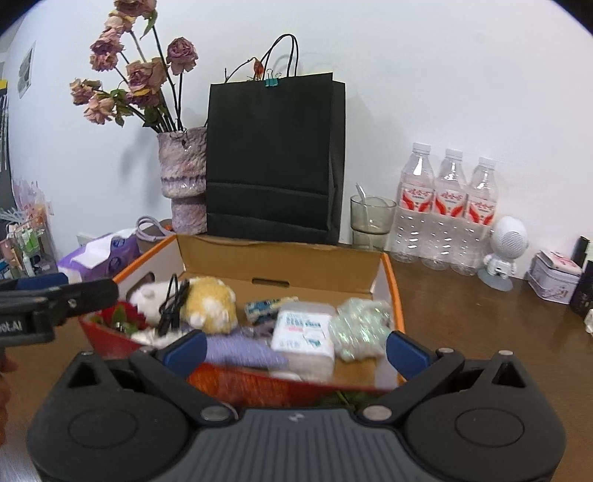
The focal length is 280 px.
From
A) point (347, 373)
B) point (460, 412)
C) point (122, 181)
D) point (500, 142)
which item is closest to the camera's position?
point (460, 412)

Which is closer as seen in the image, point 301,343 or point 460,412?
point 460,412

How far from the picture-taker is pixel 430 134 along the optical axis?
0.426m

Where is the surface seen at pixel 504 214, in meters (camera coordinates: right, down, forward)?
(0.412, -0.106, 0.428)

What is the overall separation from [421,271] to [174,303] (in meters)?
0.416

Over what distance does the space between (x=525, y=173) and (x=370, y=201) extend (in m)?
0.338

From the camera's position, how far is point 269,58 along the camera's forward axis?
0.451 metres

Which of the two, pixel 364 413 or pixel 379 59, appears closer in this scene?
pixel 364 413

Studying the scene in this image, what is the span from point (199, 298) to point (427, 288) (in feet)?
1.173

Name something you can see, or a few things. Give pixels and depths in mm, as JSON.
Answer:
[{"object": "wipes pack", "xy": [302, 332], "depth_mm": 270}, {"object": "cardboard box", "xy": [389, 274], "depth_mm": 315}, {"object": "worktop", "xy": [463, 307], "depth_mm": 379}, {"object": "plush toy", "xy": [208, 300], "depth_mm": 268}, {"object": "crinkled plastic wrapper", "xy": [357, 320], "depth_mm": 248}]

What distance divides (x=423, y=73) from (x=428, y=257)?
35.5 cm

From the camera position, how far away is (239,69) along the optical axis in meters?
0.462

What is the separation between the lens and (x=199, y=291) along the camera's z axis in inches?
10.88

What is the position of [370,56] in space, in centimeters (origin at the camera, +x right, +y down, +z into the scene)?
(13.7, -39.5, 39.1)

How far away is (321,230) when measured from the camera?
18.34 inches

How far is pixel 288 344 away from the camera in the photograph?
0.837 ft

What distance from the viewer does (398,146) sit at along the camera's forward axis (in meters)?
0.460

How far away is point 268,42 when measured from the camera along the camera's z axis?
0.434 meters
